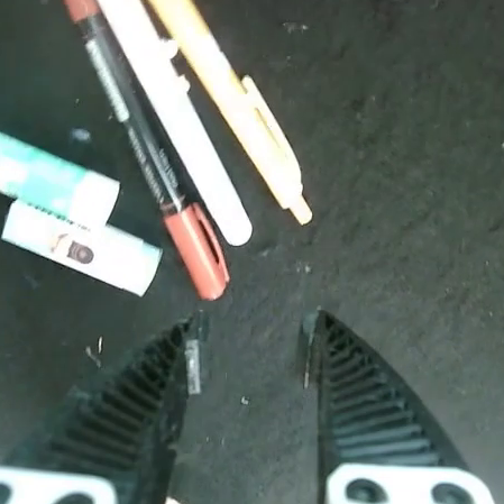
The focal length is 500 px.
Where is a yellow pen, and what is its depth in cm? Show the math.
Location: (231, 111)
Opposite edges: (218, 108), (255, 84)
Size in pixels = √((255 − 218)² + (108 − 84)²) = 44 px
Real size ≈ 1.7 cm
Depth = focal length × real size / size in pixels = 500 × 1.7 / 44 = 19.3 cm
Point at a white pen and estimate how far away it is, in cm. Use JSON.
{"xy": [176, 121], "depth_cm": 19.0}
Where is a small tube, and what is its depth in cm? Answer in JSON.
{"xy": [80, 248], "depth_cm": 20.3}
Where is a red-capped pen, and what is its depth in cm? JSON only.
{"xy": [147, 155], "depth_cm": 19.6}
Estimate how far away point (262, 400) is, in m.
0.26
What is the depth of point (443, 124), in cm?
20.5
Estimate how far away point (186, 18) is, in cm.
17.7
